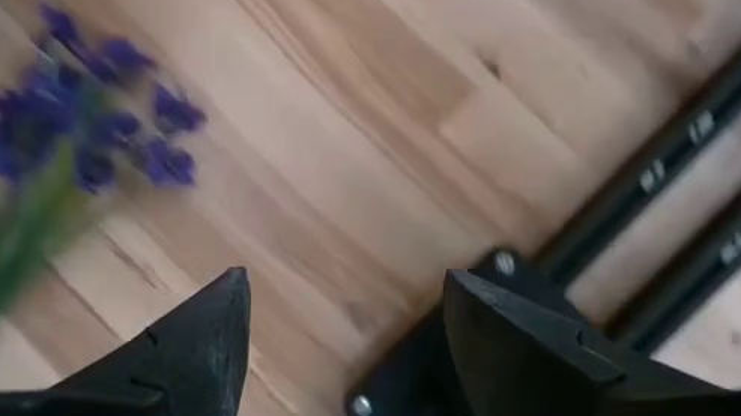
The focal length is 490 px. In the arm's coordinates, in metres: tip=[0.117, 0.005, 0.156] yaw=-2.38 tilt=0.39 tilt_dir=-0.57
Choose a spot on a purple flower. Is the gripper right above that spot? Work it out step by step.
Purple flower: pixel (74, 128)
Where the gripper would land: (356, 240)
Gap right in the picture ≈ -0.159 m
Gap up in the picture ≈ 0.063 m
Picture right, in the arm's axes = (cos(yaw), sin(yaw)) = (cos(-2.38), sin(-2.38)) = (-0.724, -0.690)
Picture up, in the arm's axes = (-sin(yaw), cos(yaw)) = (0.690, -0.724)
Move = gap right · picture right + gap up · picture up = -0.159 · (-0.724, -0.690) + 0.063 · (0.690, -0.724) = (0.159, 0.064) m
Target = tip + move = (0.117, 0.005) + (0.159, 0.064) = (0.276, 0.069) m
Length of the move = √(0.159² + 0.064²) = 0.171 m
Lined up (within 0.02 m)? 0.171 ≥ 0.02, so no
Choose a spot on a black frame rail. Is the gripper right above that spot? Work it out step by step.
Black frame rail: pixel (660, 173)
Where the gripper would land: (356, 240)
Gap right in the picture ≈ 0.167 m
Gap up in the picture ≈ 0.039 m
Picture right, in the arm's axes = (cos(yaw), sin(yaw)) = (cos(-2.38), sin(-2.38)) = (-0.724, -0.690)
Picture up, in the arm's axes = (-sin(yaw), cos(yaw)) = (0.690, -0.724)
Move = gap right · picture right + gap up · picture up = 0.167 · (-0.724, -0.690) + 0.039 · (0.690, -0.724) = (-0.094, -0.143) m
Target = tip + move = (0.117, 0.005) + (-0.094, -0.143) = (0.023, -0.138) m
Length of the move = √((-0.094)² + (-0.143)²) = 0.171 m
Lined up (within 0.02 m)? 0.171 ≥ 0.02, so no
